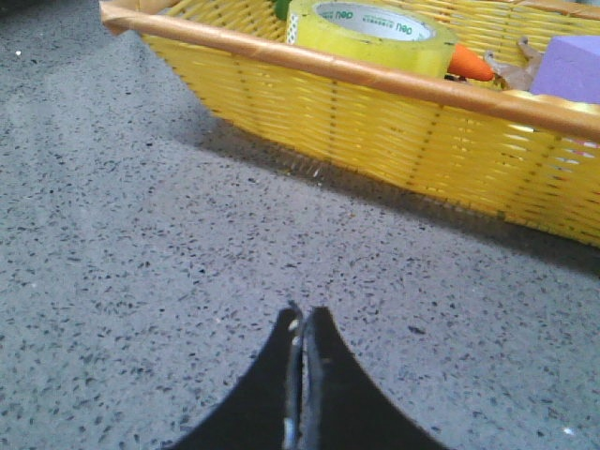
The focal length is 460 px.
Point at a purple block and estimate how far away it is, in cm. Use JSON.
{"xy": [567, 75], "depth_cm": 29.8}
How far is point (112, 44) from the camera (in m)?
0.34
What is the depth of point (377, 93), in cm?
19.3
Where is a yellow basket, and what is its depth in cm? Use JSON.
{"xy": [513, 155], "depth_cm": 19.2}
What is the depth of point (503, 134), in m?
0.18
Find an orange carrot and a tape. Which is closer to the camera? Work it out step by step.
Orange carrot: at (467, 65), depth: about 34.4 cm
Tape: at (380, 39), depth: about 26.5 cm
Depths: 26.5 < 34.4
Closer to the camera: tape
